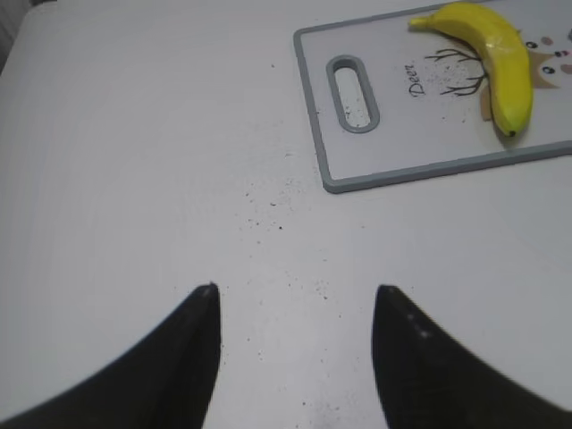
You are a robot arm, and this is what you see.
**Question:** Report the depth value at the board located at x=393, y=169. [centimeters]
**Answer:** roughly 39.7 centimeters

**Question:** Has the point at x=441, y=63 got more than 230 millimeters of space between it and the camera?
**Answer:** yes

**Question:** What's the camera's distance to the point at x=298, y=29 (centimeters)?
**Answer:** roughly 51.4 centimeters

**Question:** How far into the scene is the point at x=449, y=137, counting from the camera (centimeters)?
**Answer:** roughly 40.8 centimeters

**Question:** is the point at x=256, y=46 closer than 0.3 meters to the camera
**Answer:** no

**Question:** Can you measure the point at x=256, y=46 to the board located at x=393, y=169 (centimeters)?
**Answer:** roughly 23.6 centimeters

